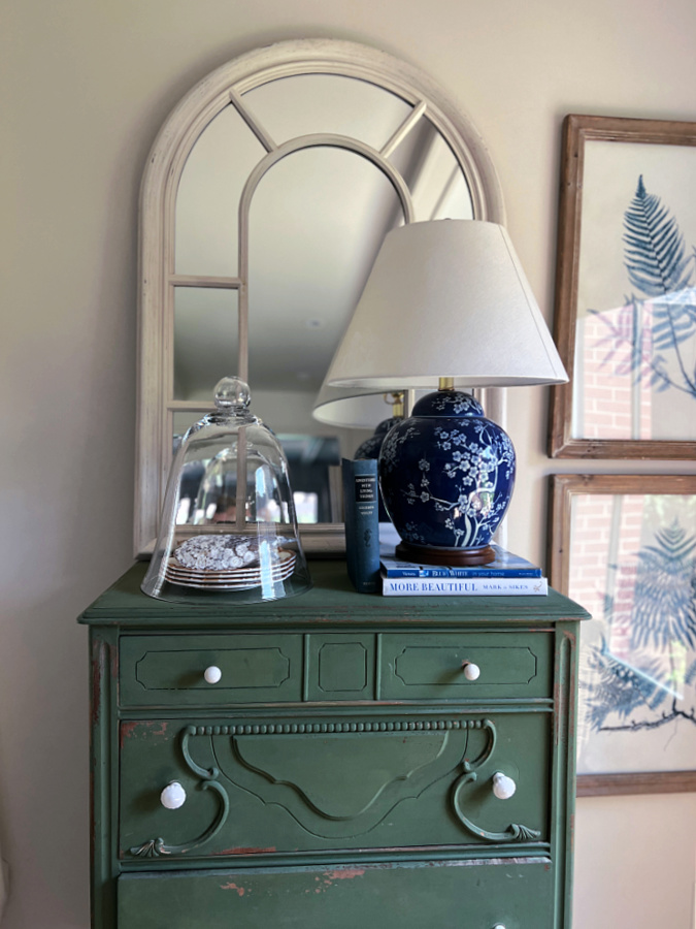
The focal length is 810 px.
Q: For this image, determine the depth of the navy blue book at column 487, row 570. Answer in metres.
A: 1.30 m
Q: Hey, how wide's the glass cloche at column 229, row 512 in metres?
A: 0.23 m
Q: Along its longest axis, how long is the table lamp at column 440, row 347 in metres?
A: 0.55 m
